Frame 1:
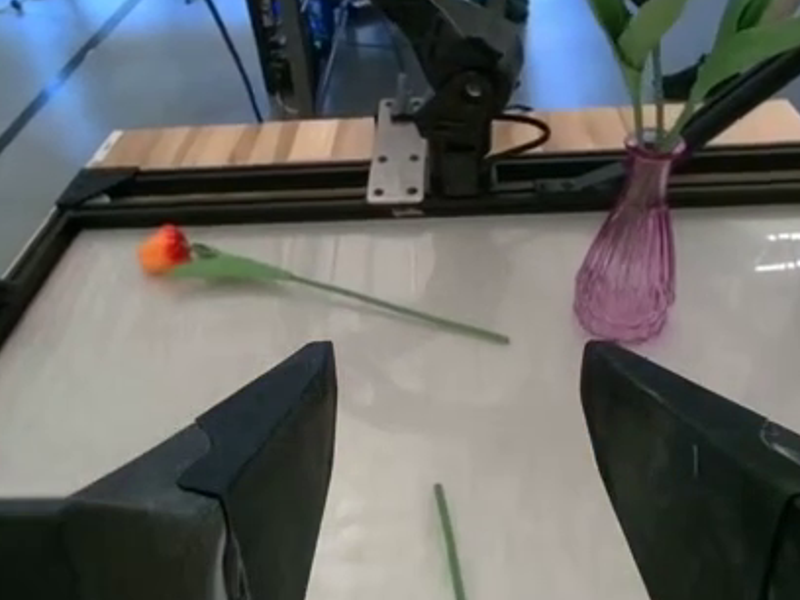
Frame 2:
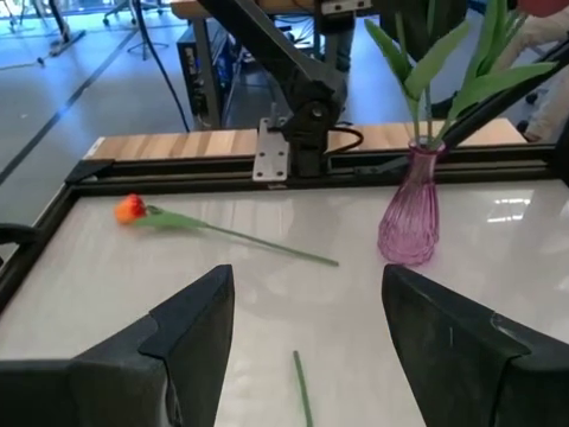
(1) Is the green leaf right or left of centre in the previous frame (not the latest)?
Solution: right
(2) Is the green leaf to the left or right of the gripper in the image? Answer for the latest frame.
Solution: right
